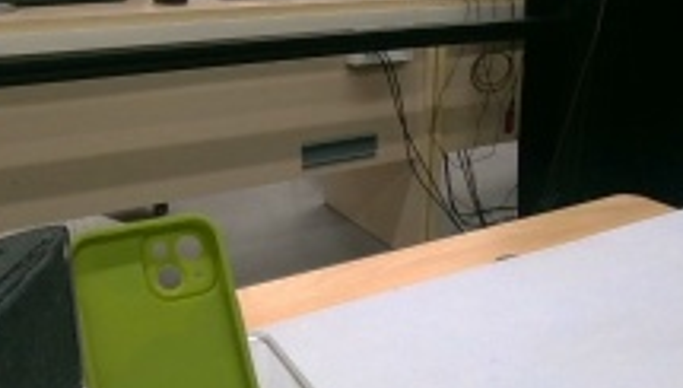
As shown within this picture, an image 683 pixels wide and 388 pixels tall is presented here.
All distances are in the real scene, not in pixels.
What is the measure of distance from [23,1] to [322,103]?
0.698 m

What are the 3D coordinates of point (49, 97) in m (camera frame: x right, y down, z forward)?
(-0.585, -0.193, 1.366)

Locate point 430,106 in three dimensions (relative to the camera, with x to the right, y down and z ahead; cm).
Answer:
(23.6, -23.2, 184.8)

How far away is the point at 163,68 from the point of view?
1.127 m

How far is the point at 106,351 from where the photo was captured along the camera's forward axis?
1.029ft

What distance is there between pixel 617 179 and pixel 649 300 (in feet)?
4.111

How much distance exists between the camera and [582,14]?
5.106ft

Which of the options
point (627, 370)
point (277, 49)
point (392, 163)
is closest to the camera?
point (627, 370)

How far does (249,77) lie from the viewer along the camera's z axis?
1.569 meters

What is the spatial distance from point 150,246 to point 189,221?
2.2 centimetres

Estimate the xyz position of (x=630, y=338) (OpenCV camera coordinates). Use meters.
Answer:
(0.200, 0.101, 0.478)

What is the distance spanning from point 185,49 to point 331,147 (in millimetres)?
650

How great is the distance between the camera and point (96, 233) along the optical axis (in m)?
0.322

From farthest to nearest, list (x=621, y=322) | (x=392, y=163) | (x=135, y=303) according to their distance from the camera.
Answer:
(x=392, y=163), (x=621, y=322), (x=135, y=303)

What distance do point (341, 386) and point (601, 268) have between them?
0.904ft

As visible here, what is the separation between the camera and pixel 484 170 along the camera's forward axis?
2.019 meters

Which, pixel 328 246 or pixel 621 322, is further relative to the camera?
pixel 328 246

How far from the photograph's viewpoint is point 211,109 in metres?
1.548

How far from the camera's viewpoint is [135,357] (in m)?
0.317

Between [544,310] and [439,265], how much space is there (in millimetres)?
137

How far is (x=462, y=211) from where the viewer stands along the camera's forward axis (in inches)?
80.96

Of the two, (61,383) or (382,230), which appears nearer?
(61,383)

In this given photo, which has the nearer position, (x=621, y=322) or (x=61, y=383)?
(x=61, y=383)
